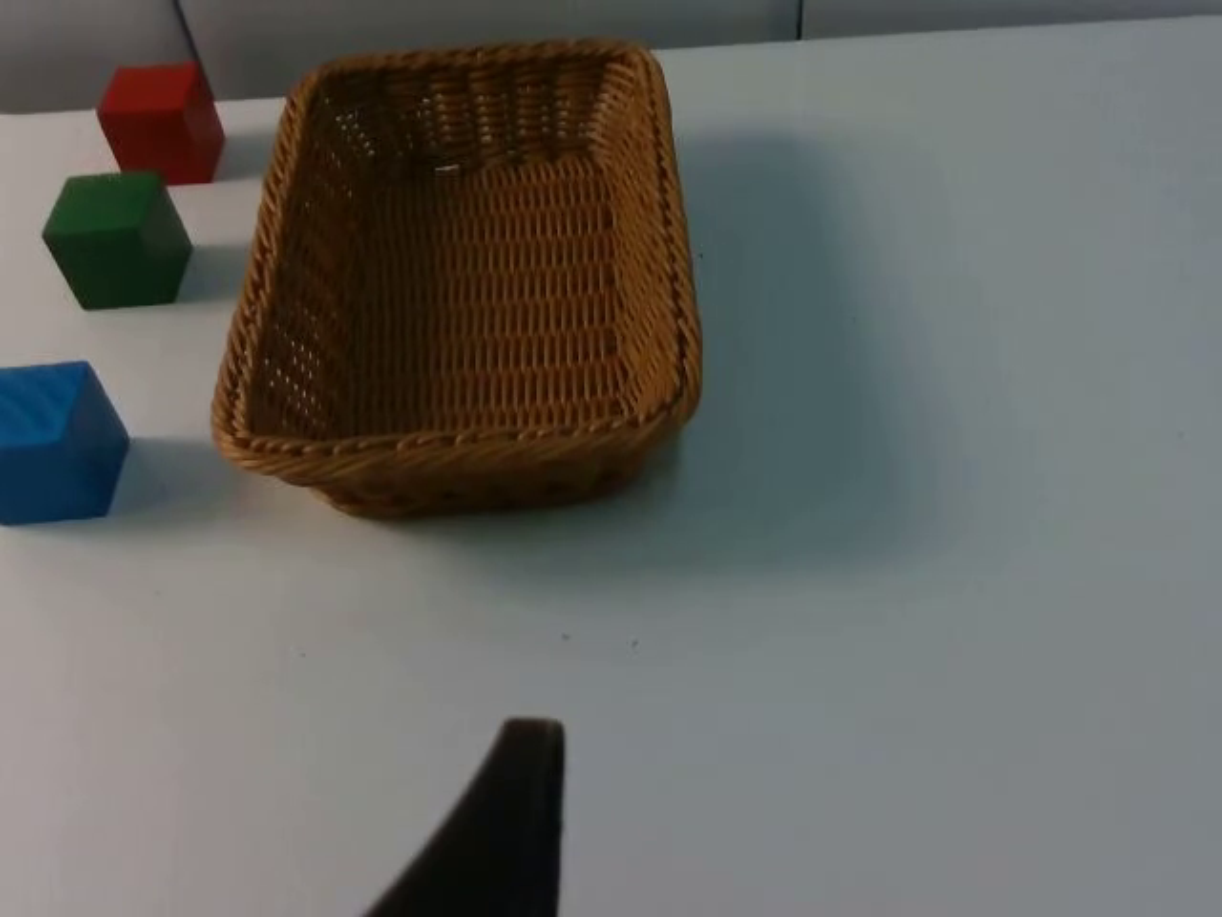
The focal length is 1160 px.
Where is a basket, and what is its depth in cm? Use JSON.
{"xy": [468, 268], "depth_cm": 61.4}
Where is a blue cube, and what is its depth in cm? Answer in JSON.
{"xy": [58, 440], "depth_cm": 48.6}
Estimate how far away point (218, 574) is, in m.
0.498
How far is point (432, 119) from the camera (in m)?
0.657
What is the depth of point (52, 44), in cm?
79.8
